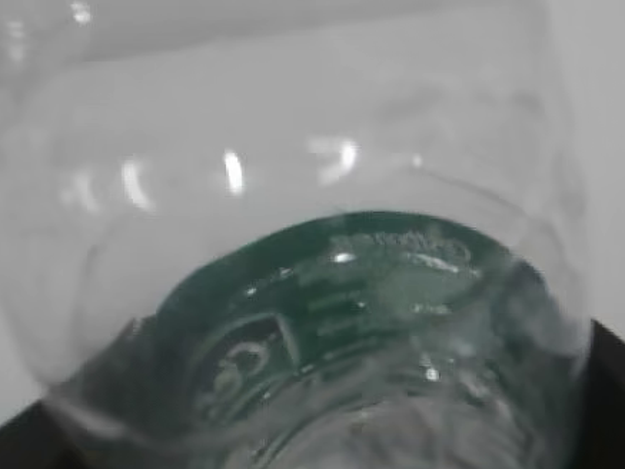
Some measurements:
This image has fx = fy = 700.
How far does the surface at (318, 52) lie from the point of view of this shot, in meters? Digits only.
0.344
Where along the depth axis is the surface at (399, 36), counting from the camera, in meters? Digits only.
0.336
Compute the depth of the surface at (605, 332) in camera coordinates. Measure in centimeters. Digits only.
10.7
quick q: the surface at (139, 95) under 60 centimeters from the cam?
yes
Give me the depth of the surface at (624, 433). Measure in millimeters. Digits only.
89
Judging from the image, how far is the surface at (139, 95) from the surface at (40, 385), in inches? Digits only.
7.2
